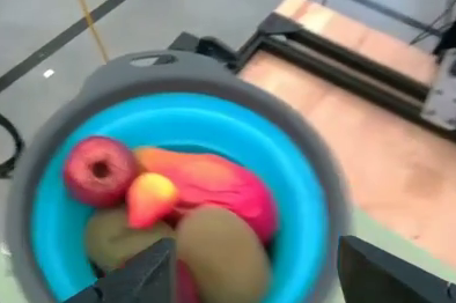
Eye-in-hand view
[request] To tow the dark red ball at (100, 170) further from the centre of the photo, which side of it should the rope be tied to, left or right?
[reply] left
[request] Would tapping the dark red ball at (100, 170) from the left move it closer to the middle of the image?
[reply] yes
